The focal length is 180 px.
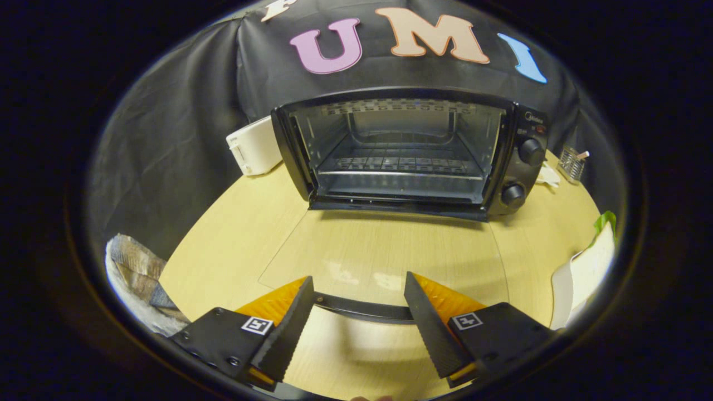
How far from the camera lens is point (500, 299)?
0.135m

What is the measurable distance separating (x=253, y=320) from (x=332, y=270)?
151mm

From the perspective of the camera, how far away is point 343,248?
23.6 cm

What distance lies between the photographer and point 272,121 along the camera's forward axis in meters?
0.188

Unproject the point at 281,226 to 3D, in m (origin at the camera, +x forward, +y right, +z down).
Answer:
(0.286, -0.134, 0.036)

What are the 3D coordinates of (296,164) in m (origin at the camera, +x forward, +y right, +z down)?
(0.237, -0.090, -0.069)

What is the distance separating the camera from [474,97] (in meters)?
0.122

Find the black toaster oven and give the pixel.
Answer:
(401,150)

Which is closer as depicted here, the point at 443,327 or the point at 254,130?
the point at 443,327

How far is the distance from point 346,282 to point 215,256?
261 mm

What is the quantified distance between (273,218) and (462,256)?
309 millimetres

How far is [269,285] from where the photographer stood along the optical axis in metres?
0.200

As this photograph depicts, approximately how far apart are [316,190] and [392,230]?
13.6cm

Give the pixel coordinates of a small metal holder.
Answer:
(571, 162)

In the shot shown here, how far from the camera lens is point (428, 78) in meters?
0.442

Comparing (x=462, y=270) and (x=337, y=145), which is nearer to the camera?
(x=462, y=270)

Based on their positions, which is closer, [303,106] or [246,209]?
[303,106]

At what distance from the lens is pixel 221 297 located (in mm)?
184

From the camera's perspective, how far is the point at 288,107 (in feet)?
0.574

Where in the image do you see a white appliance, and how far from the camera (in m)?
(253, 147), 0.390 m
